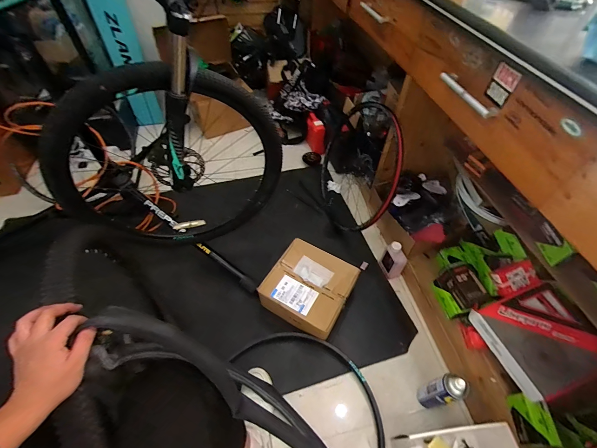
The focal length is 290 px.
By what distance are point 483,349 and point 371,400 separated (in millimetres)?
390

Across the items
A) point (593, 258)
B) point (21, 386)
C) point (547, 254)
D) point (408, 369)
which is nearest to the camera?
point (21, 386)

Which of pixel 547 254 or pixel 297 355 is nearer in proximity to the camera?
pixel 547 254

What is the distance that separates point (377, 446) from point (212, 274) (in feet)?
2.560

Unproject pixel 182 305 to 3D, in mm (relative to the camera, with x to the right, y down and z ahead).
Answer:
(-430, 300, 1076)

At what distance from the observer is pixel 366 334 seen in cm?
108.5

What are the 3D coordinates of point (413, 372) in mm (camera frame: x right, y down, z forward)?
(397, 513, 1009)

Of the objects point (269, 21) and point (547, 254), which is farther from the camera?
point (269, 21)

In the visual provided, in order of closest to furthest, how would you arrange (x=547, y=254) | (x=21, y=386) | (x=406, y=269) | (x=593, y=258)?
(x=21, y=386), (x=593, y=258), (x=547, y=254), (x=406, y=269)

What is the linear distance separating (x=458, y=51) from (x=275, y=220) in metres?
0.966

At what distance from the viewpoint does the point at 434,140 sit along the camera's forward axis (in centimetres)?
121.3

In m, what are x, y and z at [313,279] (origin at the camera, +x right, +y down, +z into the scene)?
(0.054, 0.202, 1.067)

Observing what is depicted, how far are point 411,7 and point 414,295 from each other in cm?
97.7

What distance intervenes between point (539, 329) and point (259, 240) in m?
1.066

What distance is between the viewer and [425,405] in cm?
92.9

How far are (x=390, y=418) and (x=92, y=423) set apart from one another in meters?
0.836

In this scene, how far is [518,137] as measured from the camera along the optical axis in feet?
1.985

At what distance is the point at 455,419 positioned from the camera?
90.0cm

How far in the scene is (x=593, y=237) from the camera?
0.501 meters

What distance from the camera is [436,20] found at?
772 millimetres

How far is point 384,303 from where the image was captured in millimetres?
1152

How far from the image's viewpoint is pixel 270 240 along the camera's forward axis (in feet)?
4.666

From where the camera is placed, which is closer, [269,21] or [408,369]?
[408,369]
